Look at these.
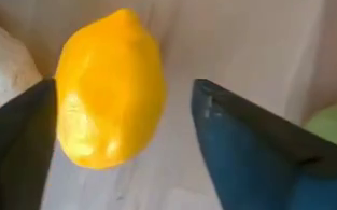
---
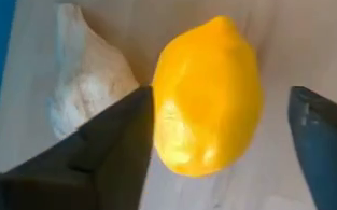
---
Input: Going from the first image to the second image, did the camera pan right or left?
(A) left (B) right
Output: A
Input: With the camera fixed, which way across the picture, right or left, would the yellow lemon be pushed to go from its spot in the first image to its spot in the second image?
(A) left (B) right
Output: B
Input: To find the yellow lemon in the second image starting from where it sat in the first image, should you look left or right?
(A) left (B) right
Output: B
